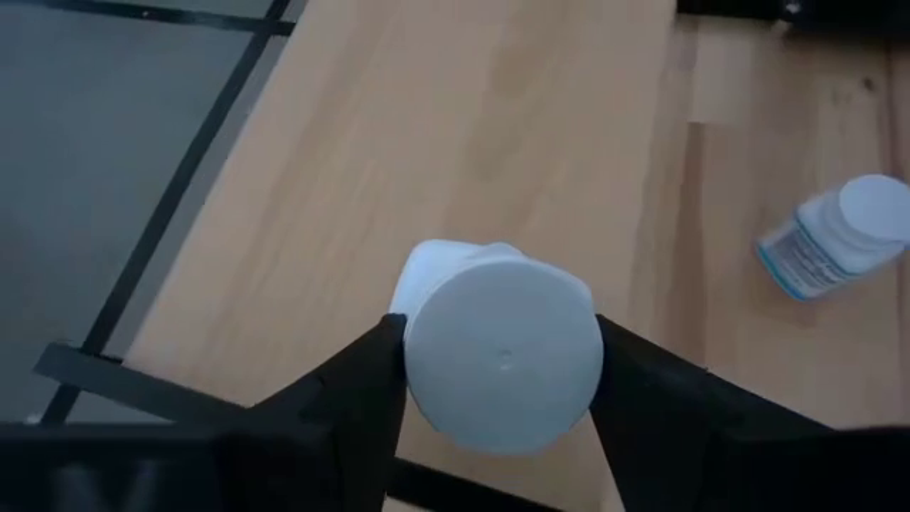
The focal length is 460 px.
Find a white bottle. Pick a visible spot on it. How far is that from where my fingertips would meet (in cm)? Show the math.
Where the fingertips would meet: pixel (500, 341), depth ≈ 11.0 cm
White bottle: pixel (845, 233), depth ≈ 24.5 cm
Forward = object depth - fingertip depth = 24.5 - 11.0 = 13.5 cm
Right of the fingertips ≈ 19.8 cm
Down from the fingertips ≈ -3.3 cm
Distance = sqrt(forward^2 + right^2 + down^2) = sqrt(13.5^2 + 19.8^2 + (-3.3)^2) = 24.2 cm
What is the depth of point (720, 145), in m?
0.353
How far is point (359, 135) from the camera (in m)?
0.213
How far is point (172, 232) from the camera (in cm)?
144.7
